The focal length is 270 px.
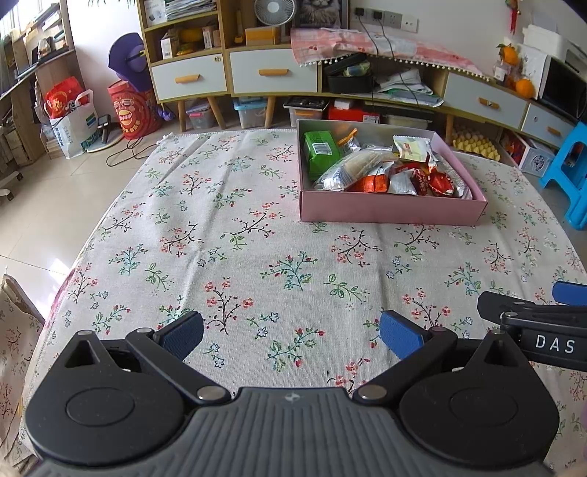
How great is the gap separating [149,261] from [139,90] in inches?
49.13

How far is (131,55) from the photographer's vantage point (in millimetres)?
887

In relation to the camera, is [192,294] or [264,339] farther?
[192,294]

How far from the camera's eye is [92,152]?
1.232m

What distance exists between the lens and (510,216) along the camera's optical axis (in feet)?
1.086

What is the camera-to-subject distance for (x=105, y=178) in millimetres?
1032

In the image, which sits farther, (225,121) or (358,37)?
(225,121)

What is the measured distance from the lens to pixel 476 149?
1046mm

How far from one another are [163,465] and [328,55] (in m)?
1.154

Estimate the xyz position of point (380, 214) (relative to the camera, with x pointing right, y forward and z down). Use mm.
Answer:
(104, 307, -41)

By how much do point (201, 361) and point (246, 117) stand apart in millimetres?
1185

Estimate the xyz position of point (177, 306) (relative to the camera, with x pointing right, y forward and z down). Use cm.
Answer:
(-11.2, 24.9, 5.6)

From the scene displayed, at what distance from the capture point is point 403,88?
2.975ft

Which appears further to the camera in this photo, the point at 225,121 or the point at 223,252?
the point at 225,121

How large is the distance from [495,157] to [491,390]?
146.2cm

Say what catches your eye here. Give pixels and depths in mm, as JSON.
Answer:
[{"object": "flowered tablecloth", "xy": [228, 257], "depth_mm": 287}]

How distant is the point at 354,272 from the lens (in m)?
0.270

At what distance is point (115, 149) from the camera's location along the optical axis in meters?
1.192
